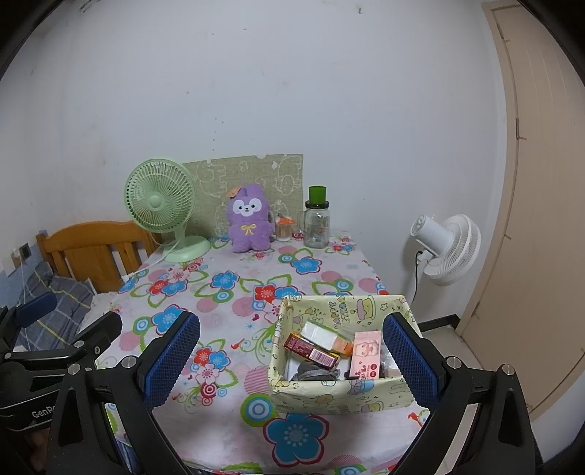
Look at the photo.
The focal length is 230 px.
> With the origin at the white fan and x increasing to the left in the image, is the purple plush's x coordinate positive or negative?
positive
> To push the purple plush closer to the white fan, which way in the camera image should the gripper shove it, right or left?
right
